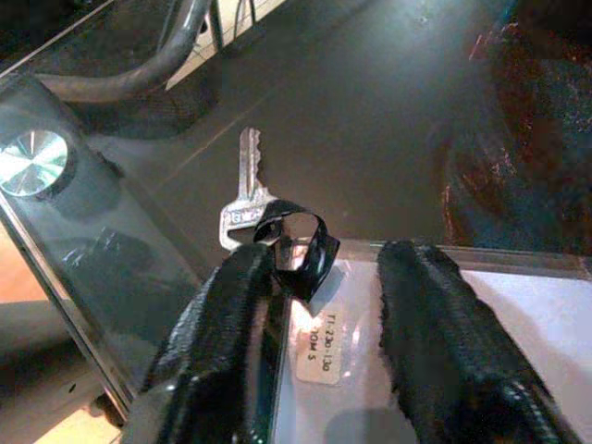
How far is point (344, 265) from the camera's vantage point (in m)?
0.111

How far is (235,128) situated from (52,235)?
77mm

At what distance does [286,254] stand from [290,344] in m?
0.026

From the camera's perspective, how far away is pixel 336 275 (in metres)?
0.110

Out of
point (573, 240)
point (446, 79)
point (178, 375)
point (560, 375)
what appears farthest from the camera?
point (446, 79)

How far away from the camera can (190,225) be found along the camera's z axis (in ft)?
0.425

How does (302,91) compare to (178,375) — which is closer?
(178,375)

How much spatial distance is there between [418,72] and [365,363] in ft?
0.383

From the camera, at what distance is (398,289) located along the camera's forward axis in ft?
0.308

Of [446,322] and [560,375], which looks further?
[560,375]

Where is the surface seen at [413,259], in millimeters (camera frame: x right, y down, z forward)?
(29, 10, 91)

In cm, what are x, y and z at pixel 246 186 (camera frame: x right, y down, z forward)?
(-1.6, -1.0, 12.4)

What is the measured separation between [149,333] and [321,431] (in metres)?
0.059

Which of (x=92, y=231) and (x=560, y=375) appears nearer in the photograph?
(x=560, y=375)

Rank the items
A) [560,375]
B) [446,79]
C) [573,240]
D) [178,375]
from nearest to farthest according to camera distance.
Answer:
[178,375] → [560,375] → [573,240] → [446,79]

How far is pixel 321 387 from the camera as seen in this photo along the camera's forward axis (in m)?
0.100

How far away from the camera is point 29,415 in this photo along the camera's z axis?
232 millimetres

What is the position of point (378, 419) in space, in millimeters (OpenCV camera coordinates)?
(21, 51, 95)

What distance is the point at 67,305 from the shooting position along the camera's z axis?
4.96 inches

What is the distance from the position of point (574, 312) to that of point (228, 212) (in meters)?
0.099

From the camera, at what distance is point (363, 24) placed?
16.7 cm

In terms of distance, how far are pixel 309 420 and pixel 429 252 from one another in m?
0.054

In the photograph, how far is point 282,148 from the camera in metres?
0.142
